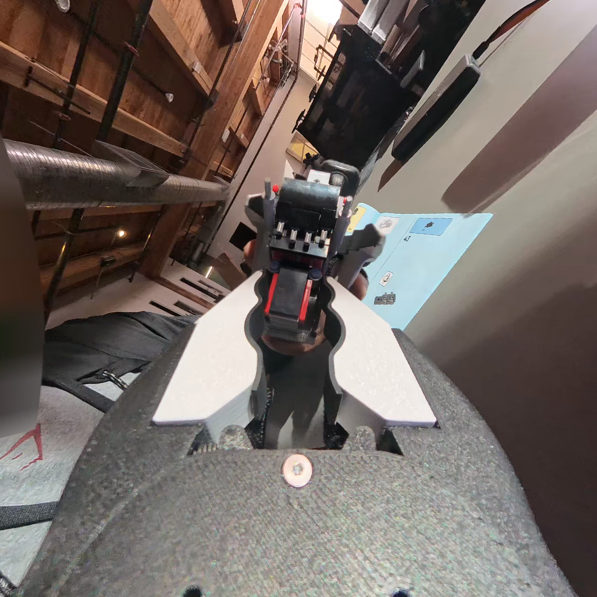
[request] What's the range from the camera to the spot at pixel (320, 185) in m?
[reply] 0.13 m
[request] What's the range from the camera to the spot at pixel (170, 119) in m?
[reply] 4.53 m
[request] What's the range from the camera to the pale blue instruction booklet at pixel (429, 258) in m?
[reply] 0.22 m
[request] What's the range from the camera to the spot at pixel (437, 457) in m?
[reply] 0.06 m
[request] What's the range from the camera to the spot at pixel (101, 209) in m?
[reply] 3.63 m
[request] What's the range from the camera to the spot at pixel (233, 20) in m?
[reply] 4.33 m
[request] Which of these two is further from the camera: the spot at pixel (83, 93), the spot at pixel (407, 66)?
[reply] the spot at pixel (83, 93)
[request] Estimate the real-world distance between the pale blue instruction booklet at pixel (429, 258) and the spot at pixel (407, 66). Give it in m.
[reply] 1.37 m
